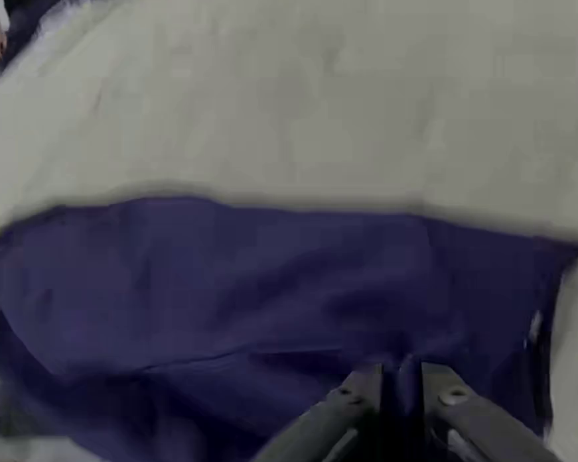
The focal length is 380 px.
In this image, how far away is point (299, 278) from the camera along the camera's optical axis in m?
0.215

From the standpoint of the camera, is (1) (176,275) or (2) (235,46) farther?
(2) (235,46)

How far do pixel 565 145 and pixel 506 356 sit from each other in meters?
0.198

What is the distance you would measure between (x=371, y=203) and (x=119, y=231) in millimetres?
207

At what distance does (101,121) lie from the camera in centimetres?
52.6

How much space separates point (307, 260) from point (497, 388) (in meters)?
0.124

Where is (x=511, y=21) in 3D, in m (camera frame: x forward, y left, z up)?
(0.350, -0.253, 0.257)

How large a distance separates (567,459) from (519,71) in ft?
1.132

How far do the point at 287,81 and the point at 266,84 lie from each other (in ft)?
0.088

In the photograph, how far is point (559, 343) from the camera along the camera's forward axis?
179 mm

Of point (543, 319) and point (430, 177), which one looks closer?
point (543, 319)

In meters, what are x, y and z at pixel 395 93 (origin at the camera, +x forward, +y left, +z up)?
(0.339, -0.099, 0.135)

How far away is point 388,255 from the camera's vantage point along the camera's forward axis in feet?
0.666

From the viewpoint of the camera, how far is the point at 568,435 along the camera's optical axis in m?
0.152

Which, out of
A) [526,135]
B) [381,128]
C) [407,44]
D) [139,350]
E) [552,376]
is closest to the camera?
[552,376]

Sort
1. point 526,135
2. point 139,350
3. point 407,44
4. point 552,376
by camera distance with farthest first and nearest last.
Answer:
1. point 407,44
2. point 526,135
3. point 139,350
4. point 552,376

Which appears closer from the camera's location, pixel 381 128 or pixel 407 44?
pixel 381 128

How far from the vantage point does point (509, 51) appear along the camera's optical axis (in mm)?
321

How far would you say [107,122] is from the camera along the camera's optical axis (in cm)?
51.6

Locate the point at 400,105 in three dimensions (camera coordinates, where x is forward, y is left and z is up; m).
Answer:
(0.328, -0.100, 0.118)

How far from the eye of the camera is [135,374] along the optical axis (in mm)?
216

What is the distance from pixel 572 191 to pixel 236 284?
0.245 m

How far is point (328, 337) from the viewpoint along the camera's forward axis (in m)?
0.188
